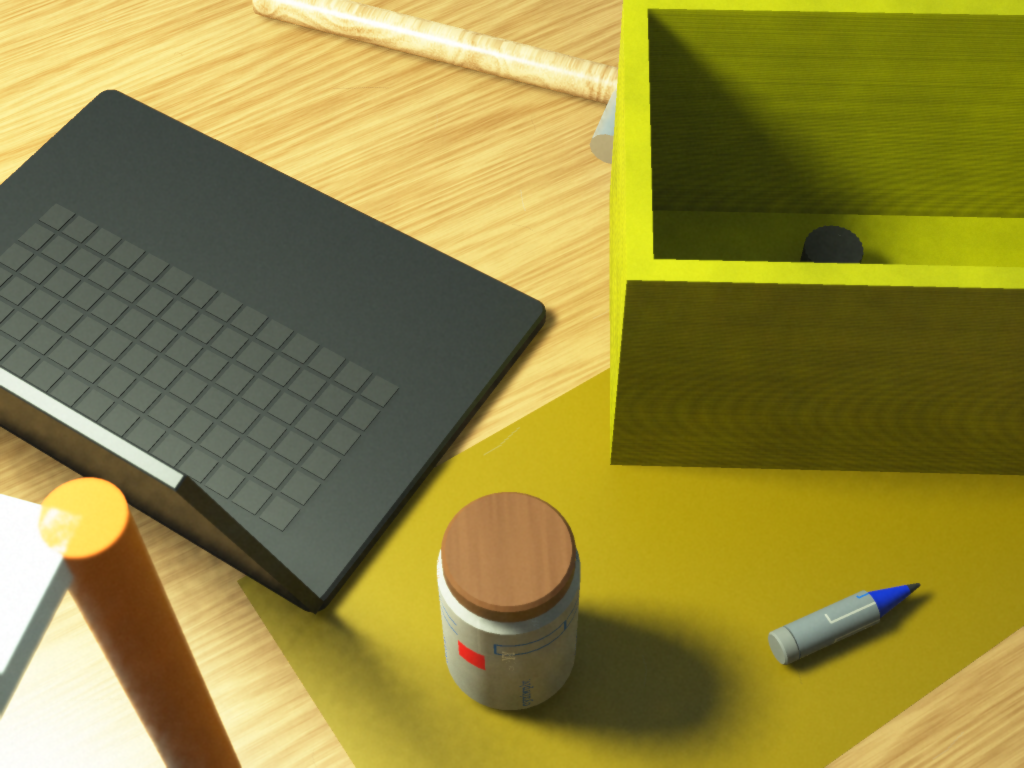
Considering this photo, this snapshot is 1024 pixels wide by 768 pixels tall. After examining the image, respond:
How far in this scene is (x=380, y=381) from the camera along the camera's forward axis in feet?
2.894

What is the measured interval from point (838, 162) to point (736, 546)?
252 mm

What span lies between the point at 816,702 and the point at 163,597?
51.7 cm

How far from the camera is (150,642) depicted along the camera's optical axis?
34.0 centimetres

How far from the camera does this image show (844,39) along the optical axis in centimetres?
84.2

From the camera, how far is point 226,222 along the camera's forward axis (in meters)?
0.952

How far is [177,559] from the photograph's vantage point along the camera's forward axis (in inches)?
32.82

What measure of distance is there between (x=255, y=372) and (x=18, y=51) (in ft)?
1.114

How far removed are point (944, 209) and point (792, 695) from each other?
0.343 metres

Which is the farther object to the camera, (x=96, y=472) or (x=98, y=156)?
(x=98, y=156)

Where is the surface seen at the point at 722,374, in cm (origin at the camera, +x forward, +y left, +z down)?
(78.6, -10.9, -0.5)

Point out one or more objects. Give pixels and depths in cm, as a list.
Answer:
- jar (509, 599): 68.9 cm
- laptop (236, 344): 89.8 cm

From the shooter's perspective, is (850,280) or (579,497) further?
(579,497)

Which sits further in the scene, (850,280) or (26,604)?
(850,280)

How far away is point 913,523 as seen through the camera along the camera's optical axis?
33.16 inches

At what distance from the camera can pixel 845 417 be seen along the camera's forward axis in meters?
0.816

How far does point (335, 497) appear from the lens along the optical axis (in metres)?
0.840

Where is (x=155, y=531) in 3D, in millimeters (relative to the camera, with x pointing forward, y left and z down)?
(843, 197, 82)
